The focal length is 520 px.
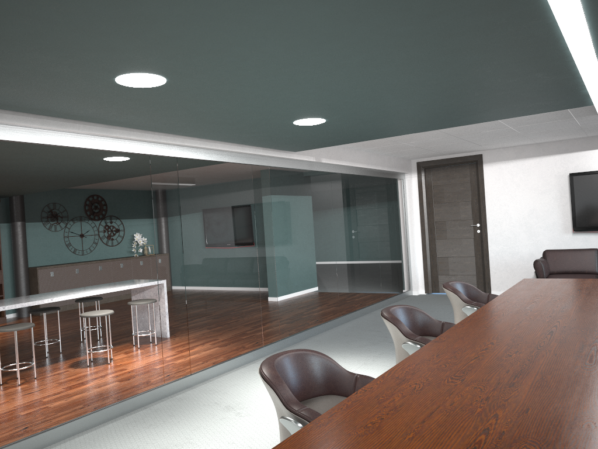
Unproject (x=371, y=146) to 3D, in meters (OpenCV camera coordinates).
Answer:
(0.92, -0.99, 6.59)

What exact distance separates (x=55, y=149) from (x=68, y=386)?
2.03m

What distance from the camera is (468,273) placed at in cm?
806

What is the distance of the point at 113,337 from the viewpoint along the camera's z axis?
6.53 meters

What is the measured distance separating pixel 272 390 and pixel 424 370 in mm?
555

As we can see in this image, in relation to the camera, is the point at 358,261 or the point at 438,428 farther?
the point at 358,261

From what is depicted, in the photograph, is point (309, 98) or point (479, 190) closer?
point (309, 98)

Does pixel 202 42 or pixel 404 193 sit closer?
pixel 202 42

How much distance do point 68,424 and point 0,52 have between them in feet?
7.68

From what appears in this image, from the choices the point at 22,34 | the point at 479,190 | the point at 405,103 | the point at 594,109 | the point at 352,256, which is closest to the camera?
the point at 22,34

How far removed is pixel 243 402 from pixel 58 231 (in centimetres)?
718

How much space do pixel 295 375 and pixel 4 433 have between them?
2549 mm

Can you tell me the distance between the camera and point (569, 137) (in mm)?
6986

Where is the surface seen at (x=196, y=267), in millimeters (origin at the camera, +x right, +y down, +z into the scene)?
(-865, 362, 4370)

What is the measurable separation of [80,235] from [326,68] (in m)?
8.59

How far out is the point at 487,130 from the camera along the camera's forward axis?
5.93 m

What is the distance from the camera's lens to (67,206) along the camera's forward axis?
9.77 meters

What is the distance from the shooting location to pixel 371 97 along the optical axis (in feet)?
10.7

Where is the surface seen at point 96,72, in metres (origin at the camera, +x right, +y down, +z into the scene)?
(-0.94, -0.71, 2.41)

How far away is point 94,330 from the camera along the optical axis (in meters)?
7.06

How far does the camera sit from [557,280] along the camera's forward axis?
13.0ft

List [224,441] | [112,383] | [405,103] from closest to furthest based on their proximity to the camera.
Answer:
1. [224,441]
2. [405,103]
3. [112,383]

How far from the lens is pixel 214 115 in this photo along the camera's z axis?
3.49 m
